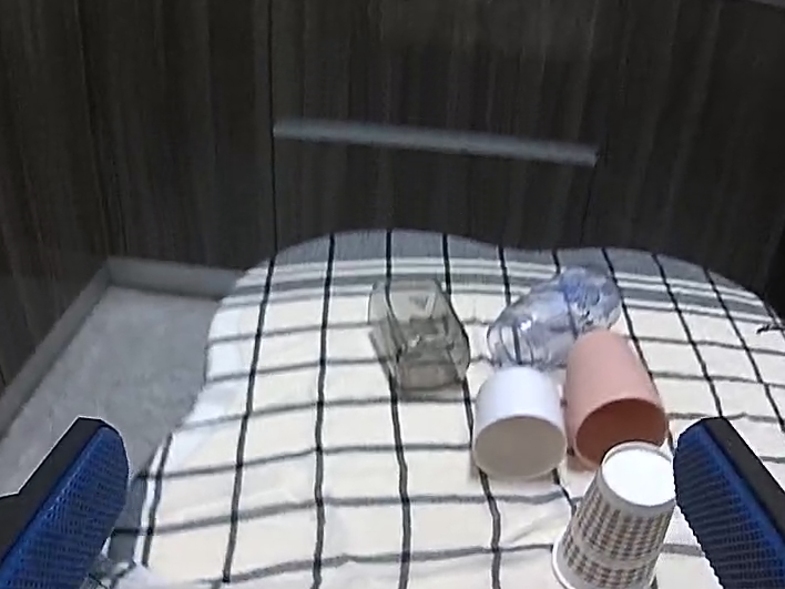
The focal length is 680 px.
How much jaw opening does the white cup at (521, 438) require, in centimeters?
6

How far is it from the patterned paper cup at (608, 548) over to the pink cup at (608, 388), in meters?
0.13

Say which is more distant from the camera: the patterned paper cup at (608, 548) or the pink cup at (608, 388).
pink cup

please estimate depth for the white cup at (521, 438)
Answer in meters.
0.46

